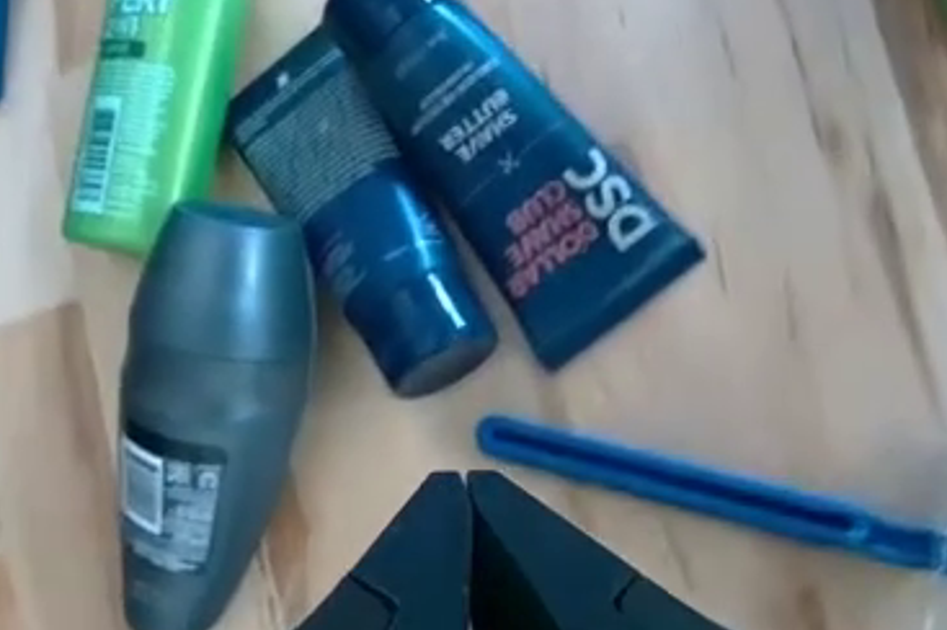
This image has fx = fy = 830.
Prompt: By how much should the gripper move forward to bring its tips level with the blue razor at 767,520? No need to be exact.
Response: 6 centimeters

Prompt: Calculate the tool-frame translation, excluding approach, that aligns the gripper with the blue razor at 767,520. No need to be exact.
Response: right 7 centimeters, then down 4 centimeters

